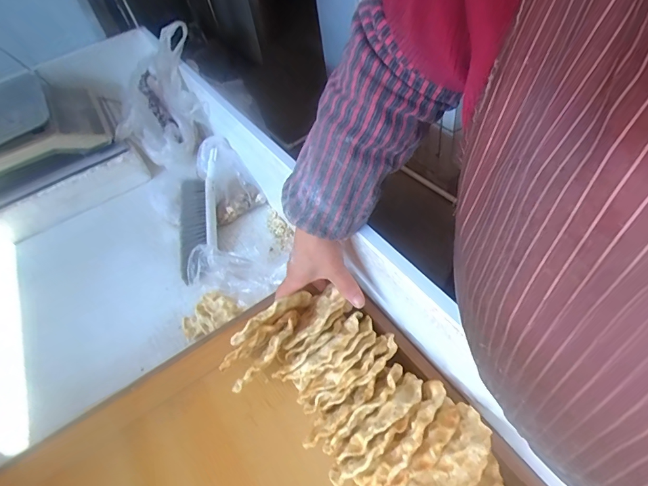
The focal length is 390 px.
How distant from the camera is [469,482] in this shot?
1.107 ft

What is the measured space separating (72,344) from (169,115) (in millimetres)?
563

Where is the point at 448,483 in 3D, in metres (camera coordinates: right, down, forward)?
(0.115, 0.222, 0.358)

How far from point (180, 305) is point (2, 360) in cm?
36.4

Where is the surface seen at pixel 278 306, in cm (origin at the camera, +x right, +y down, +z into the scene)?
(-6.0, 8.2, 50.5)

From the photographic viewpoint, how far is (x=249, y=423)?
532 millimetres

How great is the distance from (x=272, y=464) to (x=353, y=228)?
32.8 cm

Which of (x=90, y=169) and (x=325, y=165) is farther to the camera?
(x=90, y=169)

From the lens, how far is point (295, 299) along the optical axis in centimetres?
52.7

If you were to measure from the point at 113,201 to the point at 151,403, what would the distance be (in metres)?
0.541

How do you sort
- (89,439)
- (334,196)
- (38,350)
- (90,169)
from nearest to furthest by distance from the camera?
(334,196), (89,439), (38,350), (90,169)

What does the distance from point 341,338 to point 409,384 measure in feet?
0.307

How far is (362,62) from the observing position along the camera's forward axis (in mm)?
376

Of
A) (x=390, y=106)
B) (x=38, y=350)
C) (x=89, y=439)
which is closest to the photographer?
(x=390, y=106)

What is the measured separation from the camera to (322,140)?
1.341ft

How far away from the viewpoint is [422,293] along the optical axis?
39.9 centimetres

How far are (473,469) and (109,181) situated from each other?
2.981ft

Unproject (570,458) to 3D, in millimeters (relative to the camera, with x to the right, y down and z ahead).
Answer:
(130, 114, 205)

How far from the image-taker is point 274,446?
51.6cm

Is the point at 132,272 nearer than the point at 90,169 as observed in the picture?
Yes

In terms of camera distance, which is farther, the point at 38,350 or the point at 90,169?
the point at 90,169

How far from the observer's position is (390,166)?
42.3cm

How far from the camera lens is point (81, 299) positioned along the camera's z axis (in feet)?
2.286
